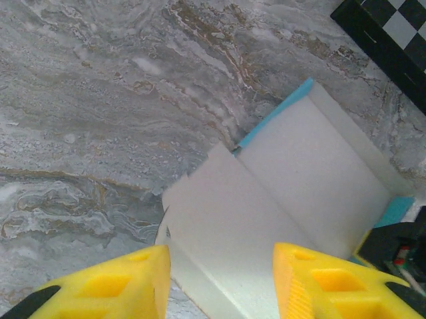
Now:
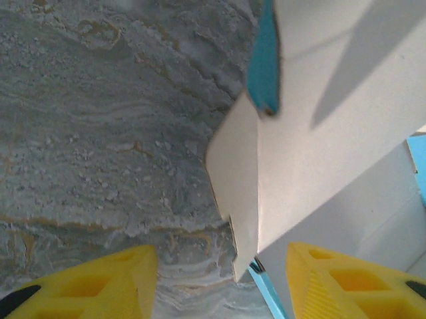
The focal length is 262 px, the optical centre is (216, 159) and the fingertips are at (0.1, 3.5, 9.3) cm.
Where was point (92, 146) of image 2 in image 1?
[137, 143]
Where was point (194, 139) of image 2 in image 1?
[193, 140]
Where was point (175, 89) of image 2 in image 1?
[182, 113]
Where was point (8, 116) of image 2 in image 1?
[99, 127]
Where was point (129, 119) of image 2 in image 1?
[157, 129]
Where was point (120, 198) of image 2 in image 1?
[150, 172]
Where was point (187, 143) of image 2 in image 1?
[189, 143]
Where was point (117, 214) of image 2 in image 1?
[148, 181]
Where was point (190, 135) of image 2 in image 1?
[191, 138]
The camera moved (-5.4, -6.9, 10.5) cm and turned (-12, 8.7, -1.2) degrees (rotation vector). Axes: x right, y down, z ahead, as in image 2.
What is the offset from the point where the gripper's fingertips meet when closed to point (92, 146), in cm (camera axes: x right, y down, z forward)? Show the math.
In image 1: (137, 143)
Lens distortion: small
Corrected for the turn = (137, 143) rotated by (12, -8.7, 1.2) degrees = (88, 81)
Disparity in y = 81 - 146 = -65 px
Pixels from centre = 81 - 159 = -78 px
Depth = (focal length × move down - pixels from centre × move ahead) / disparity = (262 × (-6.9) - (-78) × 10.5) / (-65) = (-1807.8 - (-819)) / (-65) = -988.8 / (-65) = 15.2 cm
Right of the camera = (x - centre x) × depth / focal length = (92 - 216) × 15.2 / 262 = -7.2 cm
Down from the camera = (y - centre y) × depth / focal length = (146 - 159) × 15.2 / 262 = -0.8 cm
From the fingertips = (right, down, depth) - fingertips = (-7.2, -0.8, 15.2) - (0.1, 3.5, 9.3) = (-7.3, -4.3, 5.9) cm
Would the fingertips close on that exact spot? no
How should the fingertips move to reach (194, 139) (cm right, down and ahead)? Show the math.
In image 1: (193, 140)
Lens distortion: small
Corrected for the turn = (193, 140) rotated by (12, -8.7, 1.2) degrees = (151, 81)
Disparity in y = 81 - 139 = -58 px
Pixels from centre = 81 - 159 = -78 px
Depth = (focal length × move down - pixels from centre × move ahead) / disparity = (262 × (-6.9) - (-78) × 10.5) / (-58) = (-1807.8 - (-819)) / (-58) = -988.8 / (-58) = 17.0 cm
Right of the camera = (x - centre x) × depth / focal length = (194 - 216) × 17.0 / 262 = -1.4 cm
Down from the camera = (y - centre y) × depth / focal length = (139 - 159) × 17.0 / 262 = -1.3 cm
From the fingertips = (right, down, depth) - fingertips = (-1.4, -1.3, 17.0) - (0.1, 3.5, 9.3) = (-1.5, -4.8, 7.7) cm
Would the fingertips close on that exact spot? no
